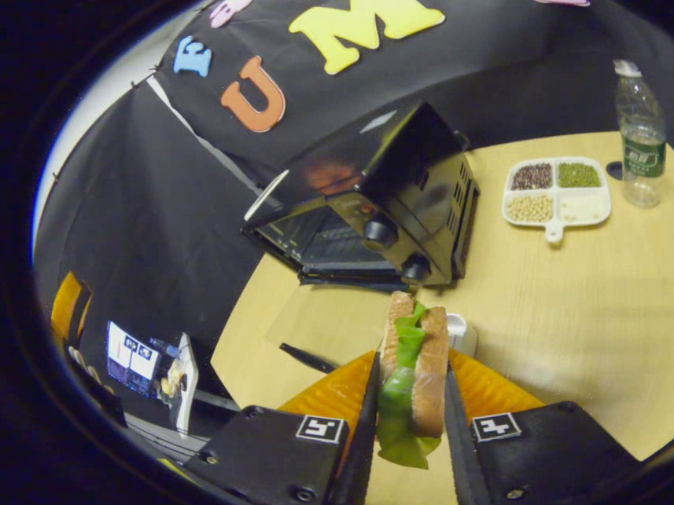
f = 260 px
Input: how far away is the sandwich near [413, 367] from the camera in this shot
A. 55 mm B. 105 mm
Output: B
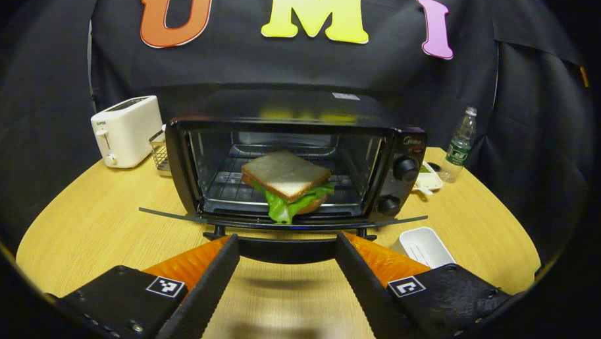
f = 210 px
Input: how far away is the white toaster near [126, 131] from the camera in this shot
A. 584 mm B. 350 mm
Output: B
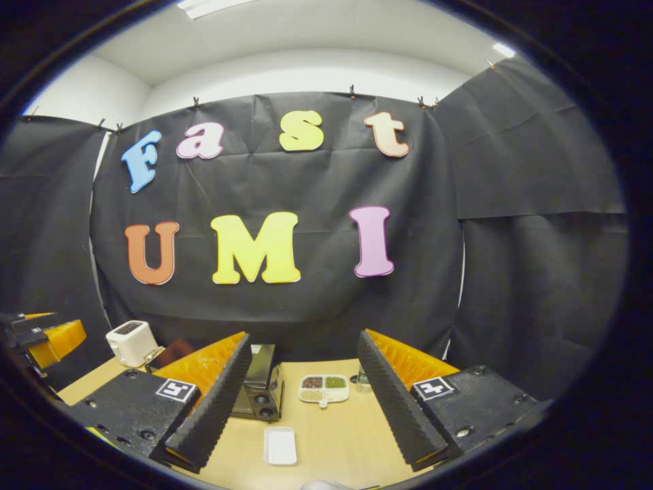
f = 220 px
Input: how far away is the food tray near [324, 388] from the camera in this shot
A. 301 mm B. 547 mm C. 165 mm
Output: B
